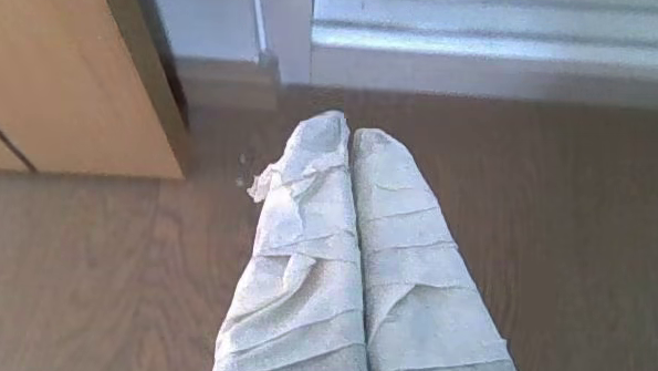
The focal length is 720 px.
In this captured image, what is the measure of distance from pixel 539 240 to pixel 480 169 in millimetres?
90

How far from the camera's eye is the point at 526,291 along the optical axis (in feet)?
2.28

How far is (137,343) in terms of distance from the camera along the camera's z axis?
0.66 metres

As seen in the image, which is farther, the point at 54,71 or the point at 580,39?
the point at 580,39

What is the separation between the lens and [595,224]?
2.374ft

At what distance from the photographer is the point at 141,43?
507mm

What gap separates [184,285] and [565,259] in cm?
36.9

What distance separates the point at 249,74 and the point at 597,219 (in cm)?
37.2

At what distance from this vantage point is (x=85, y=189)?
71.0cm

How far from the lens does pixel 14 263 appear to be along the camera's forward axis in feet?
2.24

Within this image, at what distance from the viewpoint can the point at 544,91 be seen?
759 millimetres

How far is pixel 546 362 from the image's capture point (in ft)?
2.21

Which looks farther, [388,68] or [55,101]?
[388,68]

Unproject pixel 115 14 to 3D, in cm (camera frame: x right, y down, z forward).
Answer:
(-13.5, -10.7, 44.1)

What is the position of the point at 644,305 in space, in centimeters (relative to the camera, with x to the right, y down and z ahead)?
(29.5, 11.2, 69.7)

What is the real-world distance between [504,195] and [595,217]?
0.09m

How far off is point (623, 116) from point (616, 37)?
0.09m

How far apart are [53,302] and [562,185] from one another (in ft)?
1.69

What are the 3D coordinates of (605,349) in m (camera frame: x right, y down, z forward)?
(0.253, 0.151, 0.681)

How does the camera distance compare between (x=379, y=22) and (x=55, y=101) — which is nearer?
(x=55, y=101)

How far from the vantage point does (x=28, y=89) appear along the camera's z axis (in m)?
0.53
